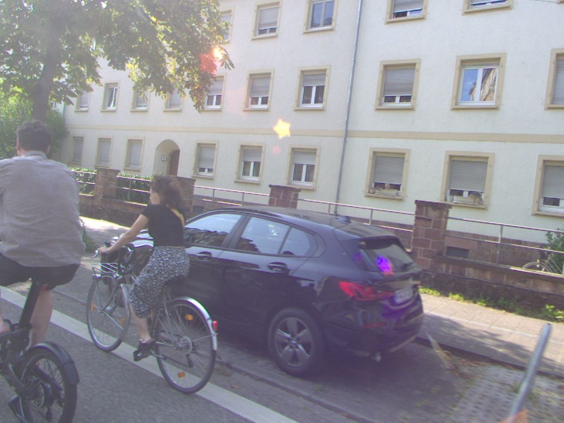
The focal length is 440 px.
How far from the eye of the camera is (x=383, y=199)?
49.5 feet

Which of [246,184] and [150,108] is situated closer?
[246,184]

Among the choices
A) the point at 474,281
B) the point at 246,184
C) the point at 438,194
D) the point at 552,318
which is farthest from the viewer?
the point at 246,184

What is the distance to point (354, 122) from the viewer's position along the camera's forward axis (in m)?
15.9

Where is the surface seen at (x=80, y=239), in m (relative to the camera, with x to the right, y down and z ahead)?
(-1.14, 0.15, 2.59)

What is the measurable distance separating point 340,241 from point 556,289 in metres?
4.88

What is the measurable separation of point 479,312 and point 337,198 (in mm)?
9369

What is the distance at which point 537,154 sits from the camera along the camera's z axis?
1230 centimetres

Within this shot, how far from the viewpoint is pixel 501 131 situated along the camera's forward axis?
12.9 meters

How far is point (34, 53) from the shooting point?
9519 millimetres

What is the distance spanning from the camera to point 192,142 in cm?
2096

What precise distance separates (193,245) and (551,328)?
5691 mm

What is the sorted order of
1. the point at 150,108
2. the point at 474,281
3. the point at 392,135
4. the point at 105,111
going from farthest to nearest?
the point at 105,111 → the point at 150,108 → the point at 392,135 → the point at 474,281

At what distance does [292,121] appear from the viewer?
1756 centimetres

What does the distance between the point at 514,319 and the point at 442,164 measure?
7.97 metres

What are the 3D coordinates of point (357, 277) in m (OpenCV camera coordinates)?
(0.66, 0.55, 3.80)

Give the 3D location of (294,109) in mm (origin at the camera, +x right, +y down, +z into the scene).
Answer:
(506, -3911, 17496)

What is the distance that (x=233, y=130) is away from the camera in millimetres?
19387

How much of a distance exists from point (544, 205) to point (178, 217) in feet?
40.0

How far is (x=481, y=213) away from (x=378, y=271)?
10.6m

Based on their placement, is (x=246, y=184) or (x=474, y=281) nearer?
(x=474, y=281)

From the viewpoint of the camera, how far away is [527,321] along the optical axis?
6622 millimetres

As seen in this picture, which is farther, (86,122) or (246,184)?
(86,122)
